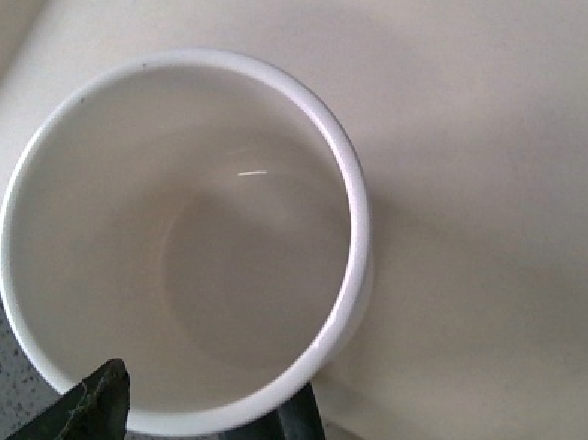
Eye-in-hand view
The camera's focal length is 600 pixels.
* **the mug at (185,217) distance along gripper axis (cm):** 13.1
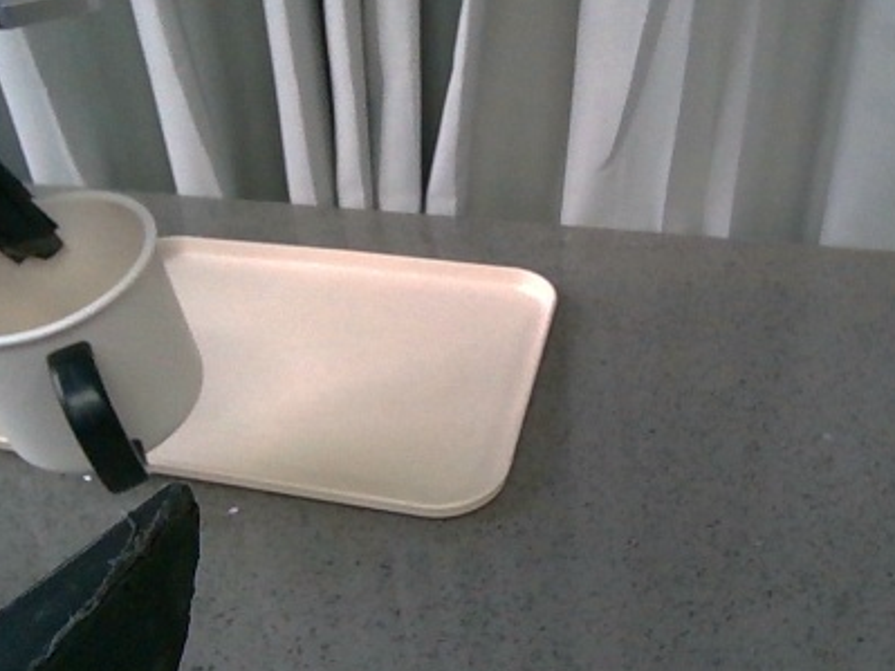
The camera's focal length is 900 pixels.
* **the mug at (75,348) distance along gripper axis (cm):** 19.9
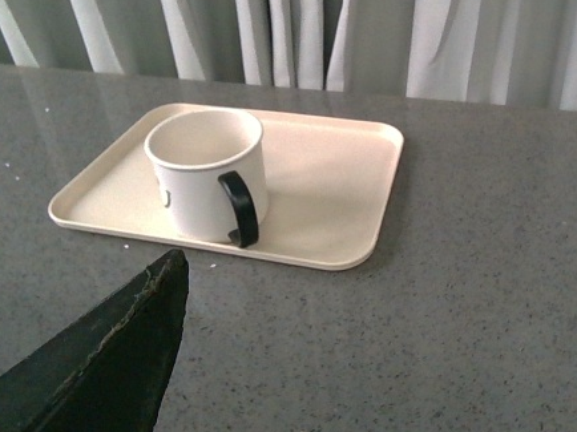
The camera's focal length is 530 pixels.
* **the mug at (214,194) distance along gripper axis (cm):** 26.6
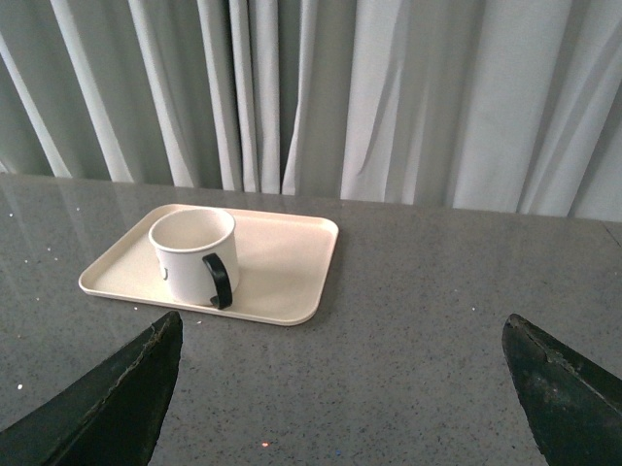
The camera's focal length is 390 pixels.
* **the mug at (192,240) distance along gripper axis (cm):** 34.0
